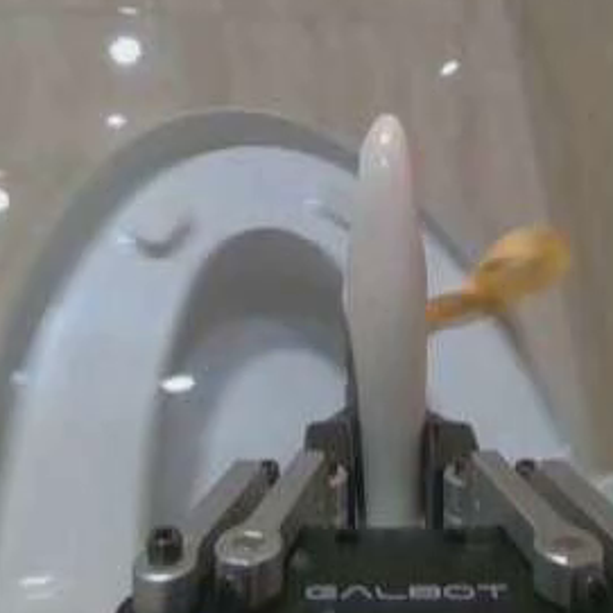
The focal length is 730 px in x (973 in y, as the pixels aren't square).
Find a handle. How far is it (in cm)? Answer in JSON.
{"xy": [385, 317], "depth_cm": 17.9}
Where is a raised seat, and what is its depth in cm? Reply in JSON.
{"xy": [82, 410], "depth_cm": 41.5}
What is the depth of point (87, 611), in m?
0.369
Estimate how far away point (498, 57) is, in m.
1.058
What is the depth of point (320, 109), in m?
0.931
